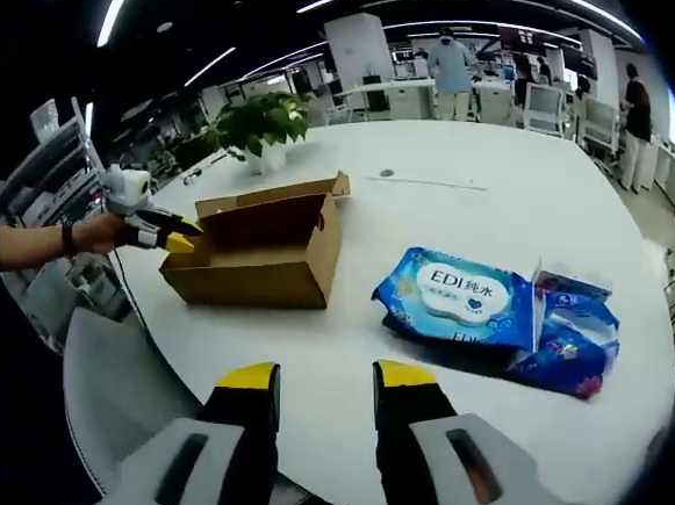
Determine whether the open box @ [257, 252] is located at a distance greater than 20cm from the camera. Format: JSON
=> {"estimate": true}
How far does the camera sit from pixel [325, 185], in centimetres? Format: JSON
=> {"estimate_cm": 51.8}
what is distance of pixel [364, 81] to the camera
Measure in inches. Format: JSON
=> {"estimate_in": 166.4}
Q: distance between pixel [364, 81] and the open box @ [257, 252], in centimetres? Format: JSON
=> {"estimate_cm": 526.1}
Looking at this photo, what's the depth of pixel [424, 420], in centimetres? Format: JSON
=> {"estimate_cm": 5.8}
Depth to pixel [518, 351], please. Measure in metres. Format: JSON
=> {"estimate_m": 0.171}
